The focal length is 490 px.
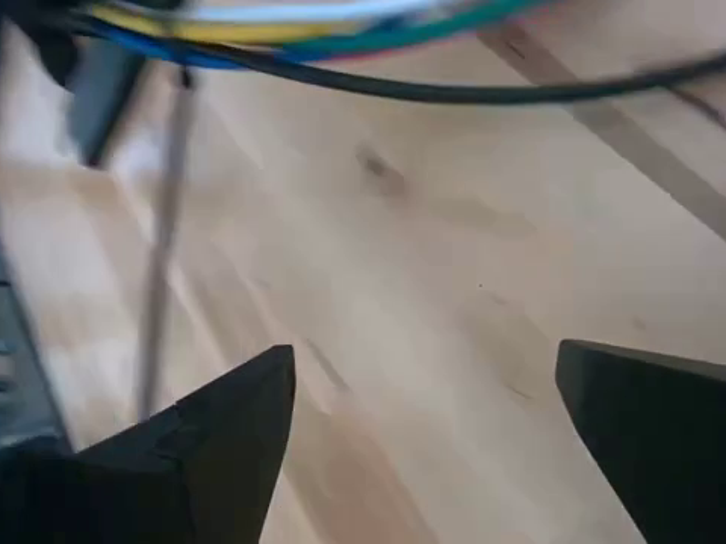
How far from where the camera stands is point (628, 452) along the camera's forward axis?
0.270 feet

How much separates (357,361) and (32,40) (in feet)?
1.015

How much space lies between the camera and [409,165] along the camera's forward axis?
0.523 feet

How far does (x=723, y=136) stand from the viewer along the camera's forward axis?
104 millimetres

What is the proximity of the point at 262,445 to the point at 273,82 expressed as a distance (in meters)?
0.161

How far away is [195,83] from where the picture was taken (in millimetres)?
237

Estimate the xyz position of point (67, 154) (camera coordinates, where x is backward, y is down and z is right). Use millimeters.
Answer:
(-340, -80, -202)

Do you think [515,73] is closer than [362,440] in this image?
Yes

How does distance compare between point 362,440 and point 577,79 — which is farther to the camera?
point 362,440

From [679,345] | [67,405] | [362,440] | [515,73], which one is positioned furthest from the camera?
[67,405]

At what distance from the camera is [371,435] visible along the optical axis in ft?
0.571

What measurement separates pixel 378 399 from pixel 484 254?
0.065 m

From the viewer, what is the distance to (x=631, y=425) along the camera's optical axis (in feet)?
0.265

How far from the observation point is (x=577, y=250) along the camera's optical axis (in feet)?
0.412

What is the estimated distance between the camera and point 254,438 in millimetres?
79

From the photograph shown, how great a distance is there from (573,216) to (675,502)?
0.240 feet

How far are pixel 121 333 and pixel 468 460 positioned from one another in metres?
0.232

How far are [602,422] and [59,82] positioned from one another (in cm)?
35.7

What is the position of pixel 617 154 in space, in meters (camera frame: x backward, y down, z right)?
(-0.118, -0.029, 0.063)

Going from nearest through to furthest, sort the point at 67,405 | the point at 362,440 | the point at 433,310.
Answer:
the point at 433,310, the point at 362,440, the point at 67,405

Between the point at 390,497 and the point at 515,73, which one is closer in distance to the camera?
the point at 515,73

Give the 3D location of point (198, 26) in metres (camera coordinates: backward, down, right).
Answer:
(-0.144, -0.072, -0.048)

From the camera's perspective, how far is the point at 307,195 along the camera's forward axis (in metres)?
0.190
